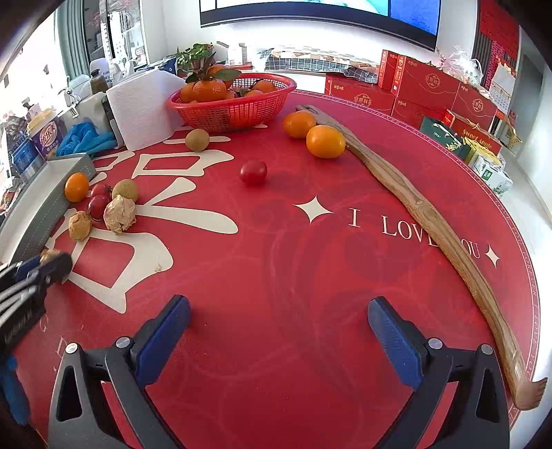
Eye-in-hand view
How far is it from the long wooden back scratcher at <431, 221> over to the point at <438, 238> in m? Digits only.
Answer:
0.016
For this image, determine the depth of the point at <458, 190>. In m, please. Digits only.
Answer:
0.183
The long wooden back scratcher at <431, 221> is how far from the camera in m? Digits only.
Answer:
0.141
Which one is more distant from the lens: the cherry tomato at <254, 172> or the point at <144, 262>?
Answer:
cherry tomato at <254, 172>
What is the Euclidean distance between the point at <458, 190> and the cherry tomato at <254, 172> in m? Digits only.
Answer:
0.236
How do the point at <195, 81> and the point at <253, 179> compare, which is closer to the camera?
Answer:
point at <253, 179>
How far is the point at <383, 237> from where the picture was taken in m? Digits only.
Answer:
0.141
